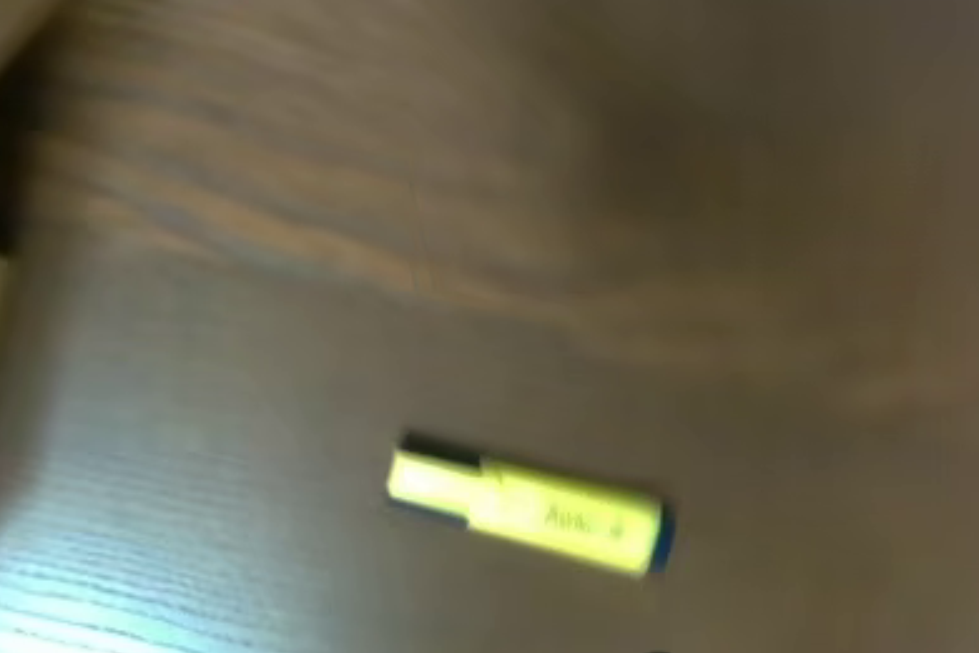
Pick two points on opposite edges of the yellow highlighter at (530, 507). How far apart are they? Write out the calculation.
Actual size ≈ 2.8 cm
Opposite edges: (521, 541), (540, 474)
Size in the image = √((540 − 521)² + (541 − 474)²) = 70 px
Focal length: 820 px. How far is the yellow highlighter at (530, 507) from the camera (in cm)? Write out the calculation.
Distance from the camera = focal length × actual size / size in the image = 820 × 2.8 / 70 = 32.8 cm
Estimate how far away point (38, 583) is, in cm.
31.6
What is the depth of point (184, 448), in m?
0.319
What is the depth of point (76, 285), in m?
0.311
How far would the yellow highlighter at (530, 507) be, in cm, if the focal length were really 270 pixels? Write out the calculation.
Distance from the camera = focal length × actual size / size in the image = 270 × 2.8 / 70 = 10.8 cm
